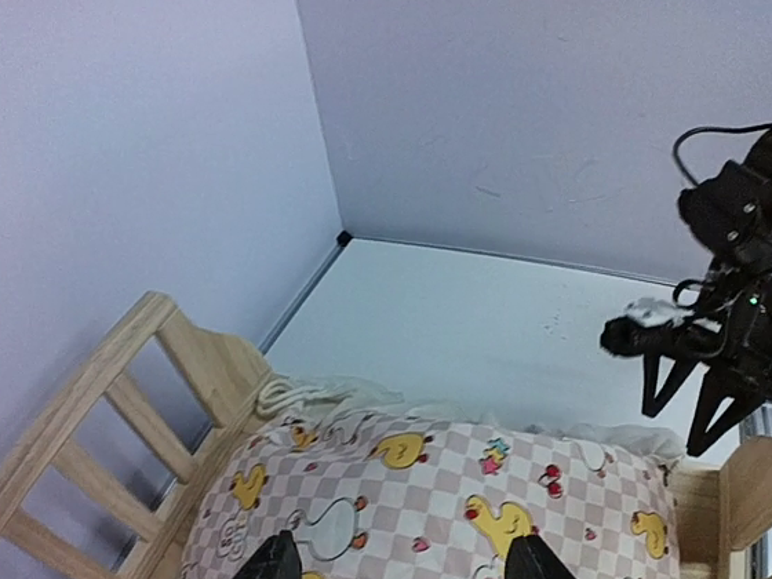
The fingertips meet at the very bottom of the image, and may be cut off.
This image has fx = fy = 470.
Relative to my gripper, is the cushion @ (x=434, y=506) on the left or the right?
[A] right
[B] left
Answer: [A]
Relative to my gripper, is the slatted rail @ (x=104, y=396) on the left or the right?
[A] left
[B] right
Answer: [A]
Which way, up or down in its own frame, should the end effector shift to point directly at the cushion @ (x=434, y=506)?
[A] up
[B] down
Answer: [B]
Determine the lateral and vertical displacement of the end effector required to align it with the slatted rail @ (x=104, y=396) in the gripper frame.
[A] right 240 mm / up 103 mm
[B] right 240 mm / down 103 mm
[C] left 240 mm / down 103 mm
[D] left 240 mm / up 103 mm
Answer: [C]
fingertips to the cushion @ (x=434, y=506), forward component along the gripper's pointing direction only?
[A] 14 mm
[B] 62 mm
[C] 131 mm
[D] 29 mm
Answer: [C]
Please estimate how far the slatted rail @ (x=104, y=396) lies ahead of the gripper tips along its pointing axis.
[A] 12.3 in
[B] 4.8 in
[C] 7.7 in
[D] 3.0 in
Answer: [C]
